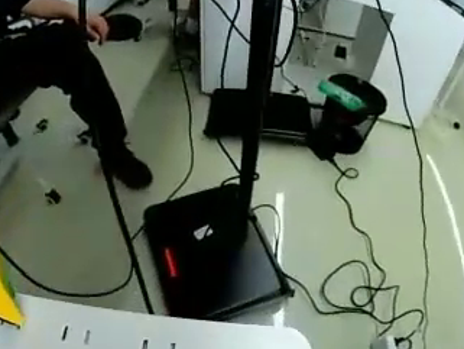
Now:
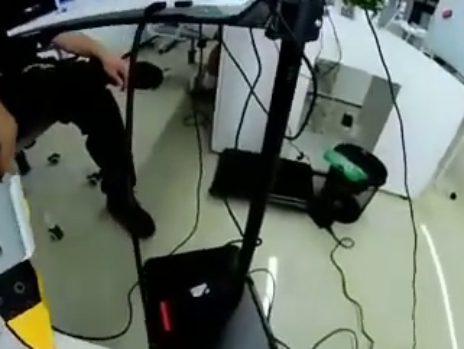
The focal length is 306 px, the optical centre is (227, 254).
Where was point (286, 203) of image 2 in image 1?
[284, 137]
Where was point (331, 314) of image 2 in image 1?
[340, 246]
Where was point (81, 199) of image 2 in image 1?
[74, 159]
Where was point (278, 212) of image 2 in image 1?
[276, 146]
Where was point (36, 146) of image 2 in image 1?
[22, 116]
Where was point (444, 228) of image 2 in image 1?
[449, 157]
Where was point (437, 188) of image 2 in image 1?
[439, 118]
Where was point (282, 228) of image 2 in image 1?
[283, 162]
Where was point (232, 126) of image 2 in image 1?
[217, 64]
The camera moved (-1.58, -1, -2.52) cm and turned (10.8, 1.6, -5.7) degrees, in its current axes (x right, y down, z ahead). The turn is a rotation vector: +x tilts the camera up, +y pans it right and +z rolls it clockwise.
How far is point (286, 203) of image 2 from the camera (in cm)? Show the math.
Same point in image 1: (284, 137)
Lens distortion: too large to triangulate
Estimated depth ~ 134.2 cm
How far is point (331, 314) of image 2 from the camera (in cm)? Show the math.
Same point in image 1: (340, 246)
Lens distortion: too large to triangulate
Estimated depth ~ 104.5 cm
